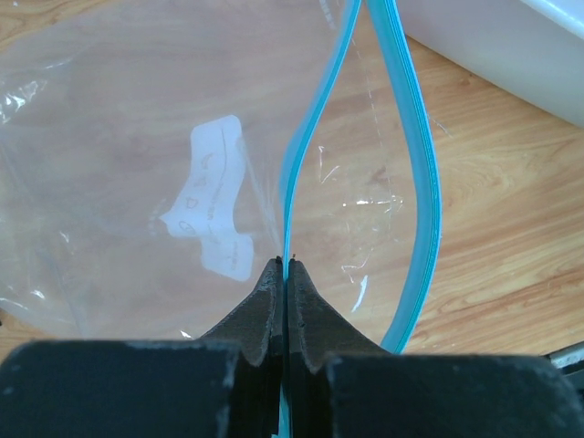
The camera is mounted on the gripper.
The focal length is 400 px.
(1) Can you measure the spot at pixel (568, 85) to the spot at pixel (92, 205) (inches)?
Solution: The 3D distance between the spot at pixel (568, 85) and the spot at pixel (92, 205) comes to 14.0 inches.
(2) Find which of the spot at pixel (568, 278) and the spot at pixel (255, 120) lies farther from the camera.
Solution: As for the spot at pixel (568, 278) and the spot at pixel (255, 120), the farther away is the spot at pixel (568, 278).
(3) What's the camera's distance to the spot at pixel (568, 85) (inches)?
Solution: Seen from the camera, the spot at pixel (568, 85) lies at a depth of 10.7 inches.
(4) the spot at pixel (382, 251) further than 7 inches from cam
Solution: Yep
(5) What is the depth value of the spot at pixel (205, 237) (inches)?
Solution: The distance between the lens and the spot at pixel (205, 237) is 12.4 inches.
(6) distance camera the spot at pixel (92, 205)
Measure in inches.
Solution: The spot at pixel (92, 205) has a depth from the camera of 11.8 inches.
